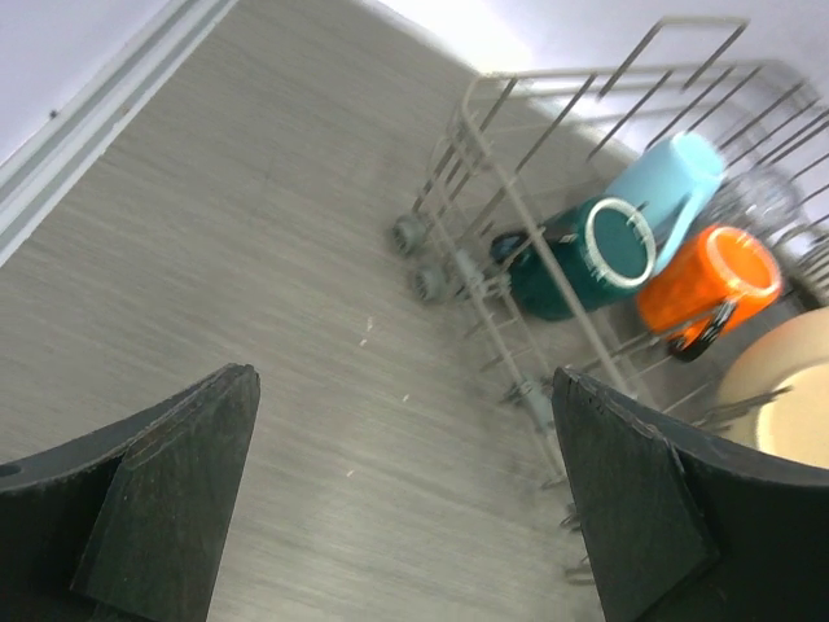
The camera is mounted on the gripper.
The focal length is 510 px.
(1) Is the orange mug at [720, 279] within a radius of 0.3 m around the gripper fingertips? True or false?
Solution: false
